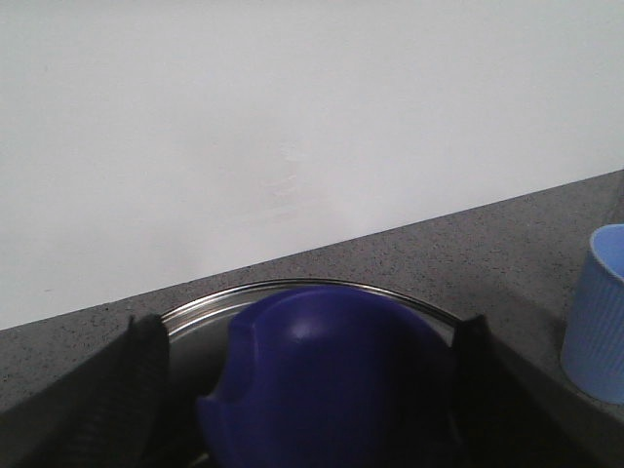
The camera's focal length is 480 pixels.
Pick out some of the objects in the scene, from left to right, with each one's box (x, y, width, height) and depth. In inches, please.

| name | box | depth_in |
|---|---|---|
| metal bowl | [145, 279, 314, 189] | 7.4 |
| light blue cup | [562, 224, 62, 180] | 12.7 |

